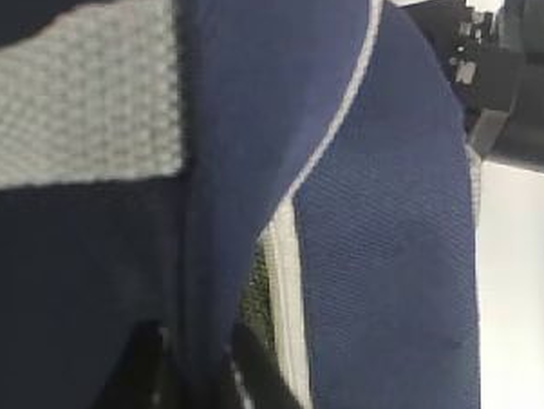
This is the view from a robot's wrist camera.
Measured from the camera, point (221, 127) is 94 mm away.
The estimated depth of point (31, 120) from the camera is 94 mm.
Between point (505, 380) and point (131, 160), the one that comes first in depth is point (131, 160).
Measured from the camera, point (179, 24) is 91 mm away.
